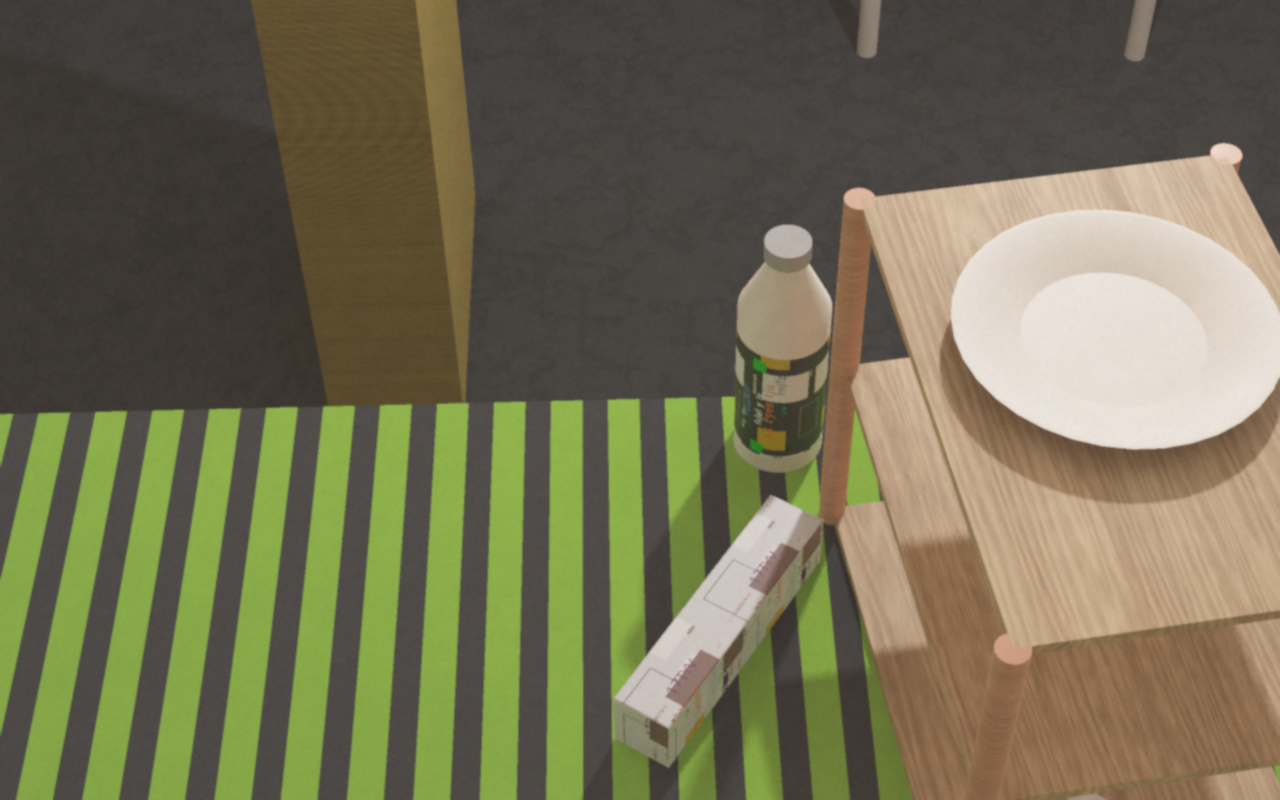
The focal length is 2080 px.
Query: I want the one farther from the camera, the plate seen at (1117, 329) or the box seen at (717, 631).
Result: The box.
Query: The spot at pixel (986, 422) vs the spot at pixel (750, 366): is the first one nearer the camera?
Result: Yes.
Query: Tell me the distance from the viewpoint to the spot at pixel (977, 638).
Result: 1.15 metres.
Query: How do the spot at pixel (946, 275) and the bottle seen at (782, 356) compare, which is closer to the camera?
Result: The spot at pixel (946, 275).
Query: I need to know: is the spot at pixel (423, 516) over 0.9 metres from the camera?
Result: Yes.
